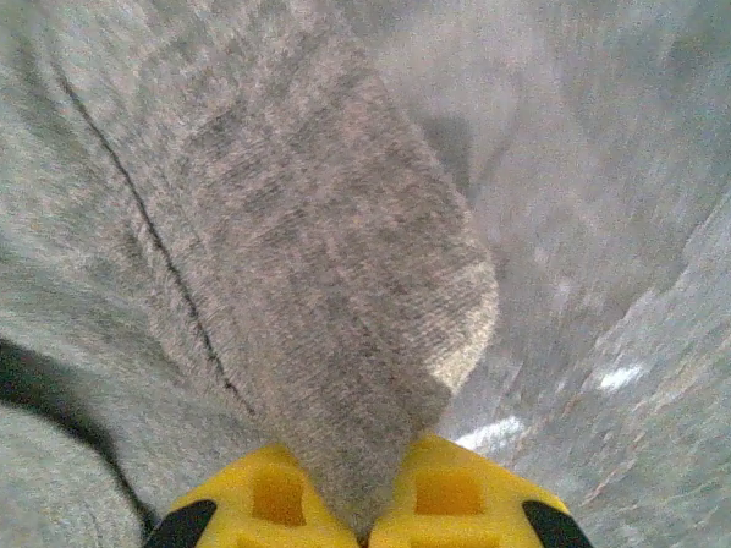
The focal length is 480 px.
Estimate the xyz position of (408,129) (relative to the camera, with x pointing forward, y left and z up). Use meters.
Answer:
(0.108, -0.010, 0.033)

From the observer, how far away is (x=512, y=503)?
6.3 cm

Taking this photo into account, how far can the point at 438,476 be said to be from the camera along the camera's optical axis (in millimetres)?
71

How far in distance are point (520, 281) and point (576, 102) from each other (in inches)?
1.81

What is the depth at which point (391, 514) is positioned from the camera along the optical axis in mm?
61

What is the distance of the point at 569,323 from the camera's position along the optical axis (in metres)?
0.13

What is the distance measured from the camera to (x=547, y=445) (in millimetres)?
134

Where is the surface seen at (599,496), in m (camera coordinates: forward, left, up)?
(0.136, -0.067, -0.064)

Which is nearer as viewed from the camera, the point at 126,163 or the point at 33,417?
the point at 126,163

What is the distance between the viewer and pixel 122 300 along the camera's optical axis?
0.431 ft

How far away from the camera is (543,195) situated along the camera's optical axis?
11.9cm

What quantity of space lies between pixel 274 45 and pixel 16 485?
0.15 metres

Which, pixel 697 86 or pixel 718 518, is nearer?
pixel 697 86

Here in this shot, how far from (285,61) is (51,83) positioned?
64mm

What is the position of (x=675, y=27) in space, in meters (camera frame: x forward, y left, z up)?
(0.108, -0.072, 0.057)

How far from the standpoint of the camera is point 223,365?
0.12 m

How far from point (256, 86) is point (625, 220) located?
0.318 ft

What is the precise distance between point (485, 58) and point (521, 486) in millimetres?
94

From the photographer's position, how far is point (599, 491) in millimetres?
136

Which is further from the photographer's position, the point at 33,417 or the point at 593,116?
the point at 33,417

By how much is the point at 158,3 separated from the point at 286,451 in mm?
110
